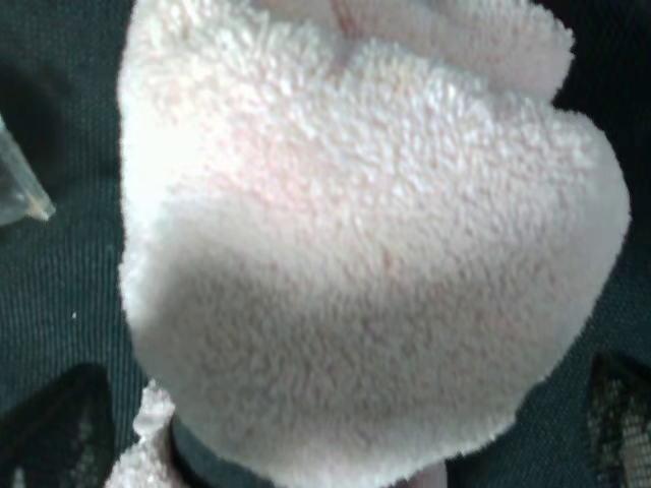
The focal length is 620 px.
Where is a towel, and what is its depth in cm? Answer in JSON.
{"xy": [357, 254], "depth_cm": 8.9}
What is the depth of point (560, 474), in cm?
20.4
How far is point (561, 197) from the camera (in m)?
0.10
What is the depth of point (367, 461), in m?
0.11
